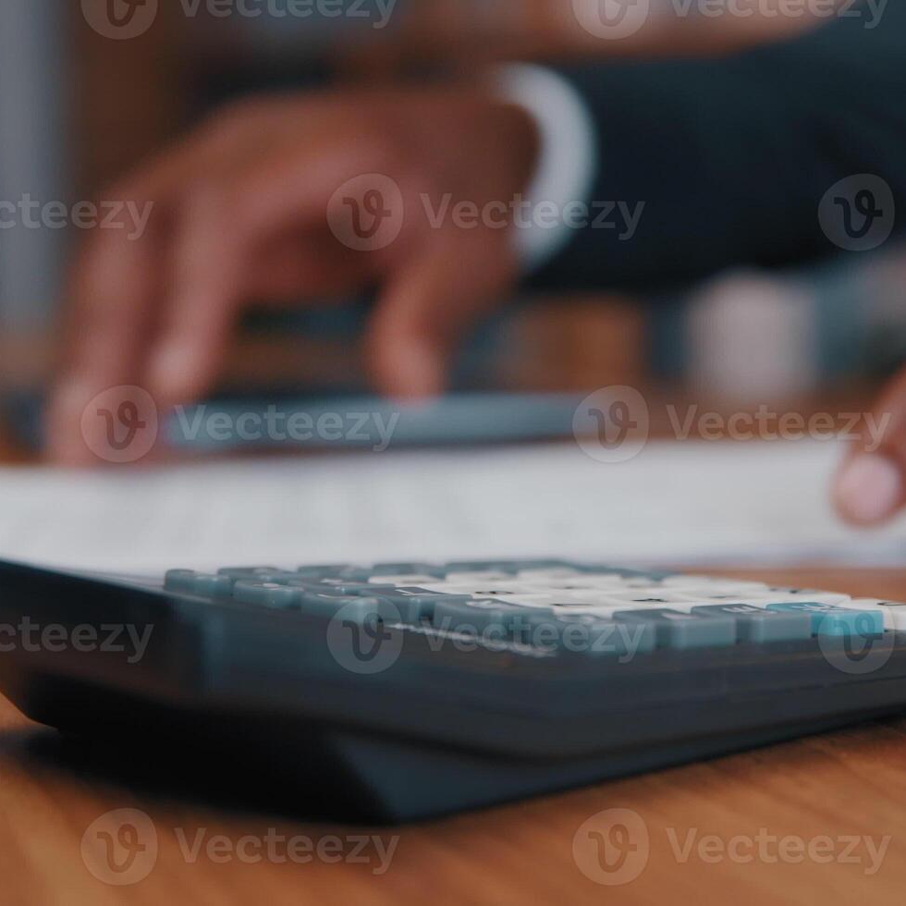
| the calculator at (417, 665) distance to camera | 12.4 inches |
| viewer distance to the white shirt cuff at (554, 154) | 31.6 inches |
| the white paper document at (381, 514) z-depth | 19.0 inches |
